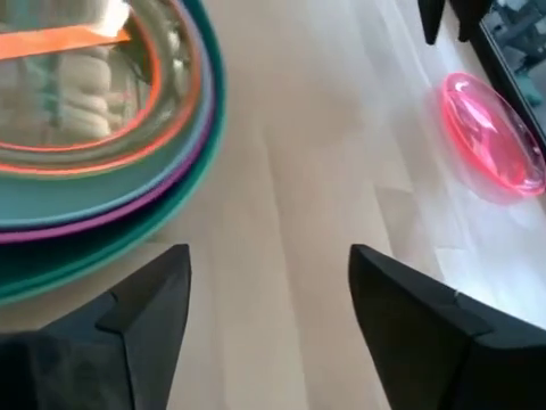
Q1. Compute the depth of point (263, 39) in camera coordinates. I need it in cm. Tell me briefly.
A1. The depth of point (263, 39) is 30.9 cm.

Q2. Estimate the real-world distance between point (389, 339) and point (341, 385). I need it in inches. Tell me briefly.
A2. The real-world distance between point (389, 339) and point (341, 385) is approximately 5.5 in.

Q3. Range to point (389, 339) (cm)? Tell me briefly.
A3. From the lens, point (389, 339) is about 8.6 cm away.

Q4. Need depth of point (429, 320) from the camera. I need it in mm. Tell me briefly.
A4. From where the picture was taken, point (429, 320) is about 73 mm away.

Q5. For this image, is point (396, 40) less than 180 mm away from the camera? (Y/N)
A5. N

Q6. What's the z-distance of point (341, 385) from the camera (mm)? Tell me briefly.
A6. The estimated depth of point (341, 385) from the camera is 207 mm.

